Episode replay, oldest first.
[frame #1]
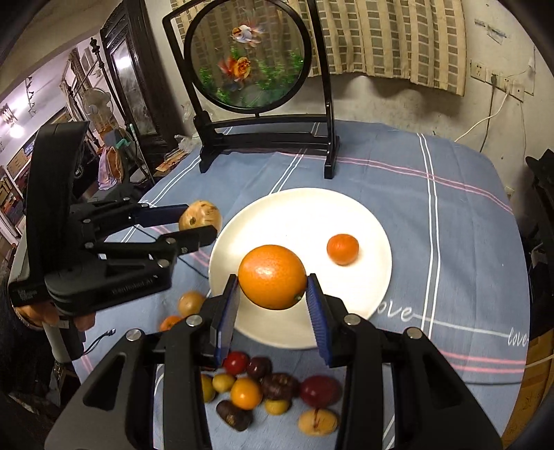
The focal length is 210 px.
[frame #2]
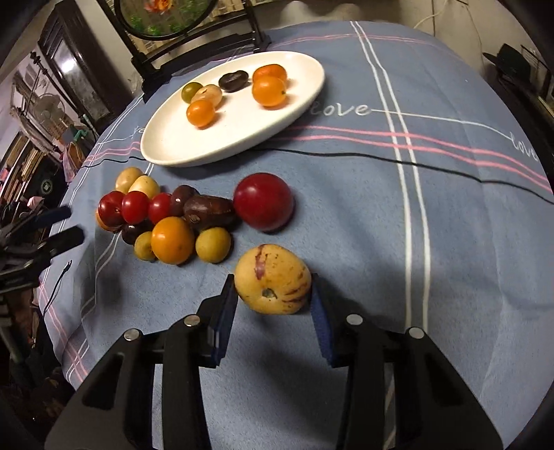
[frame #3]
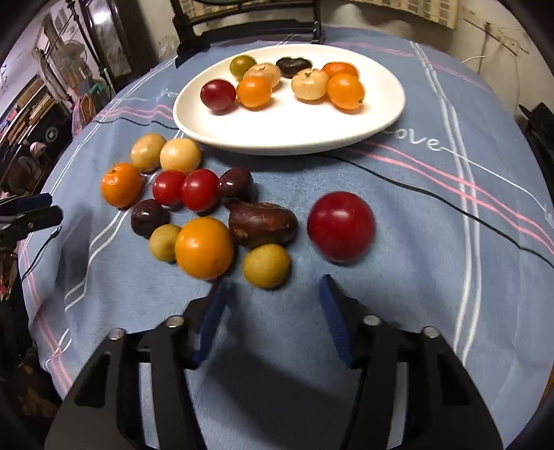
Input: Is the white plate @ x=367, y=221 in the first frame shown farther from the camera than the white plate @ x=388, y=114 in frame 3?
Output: yes
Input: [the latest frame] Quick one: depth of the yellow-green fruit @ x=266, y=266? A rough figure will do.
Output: 11 centimeters
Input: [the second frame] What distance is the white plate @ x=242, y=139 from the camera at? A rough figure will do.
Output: 16 centimeters
